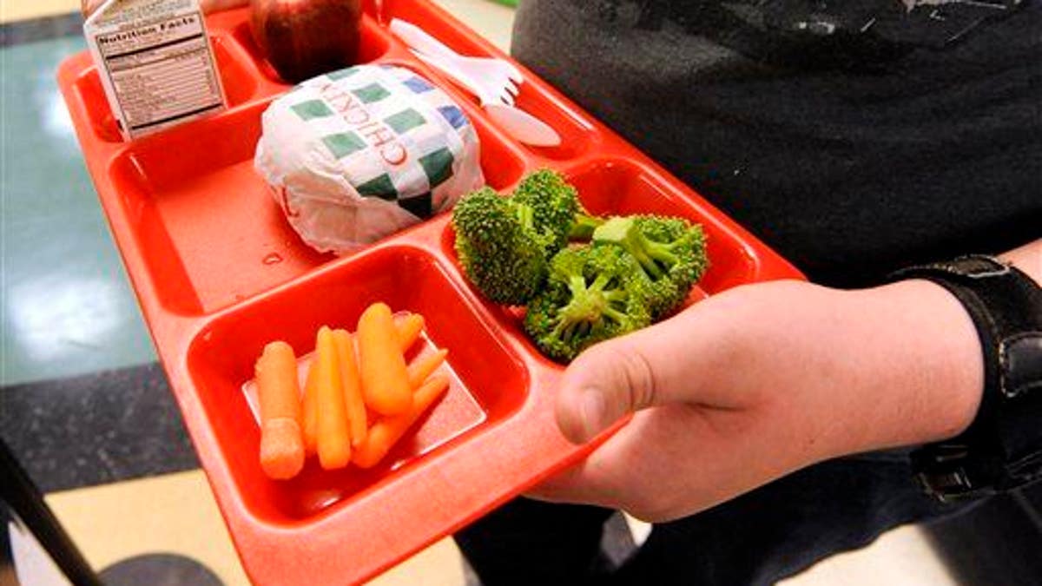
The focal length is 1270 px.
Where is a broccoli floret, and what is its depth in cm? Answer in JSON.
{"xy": [588, 300], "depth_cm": 51.9}
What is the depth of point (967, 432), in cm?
49.1
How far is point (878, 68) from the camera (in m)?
0.515
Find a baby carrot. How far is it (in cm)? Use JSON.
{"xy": [330, 405], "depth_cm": 51.7}
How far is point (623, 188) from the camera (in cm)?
60.2
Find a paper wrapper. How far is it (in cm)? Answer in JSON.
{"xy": [365, 155], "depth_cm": 56.5}
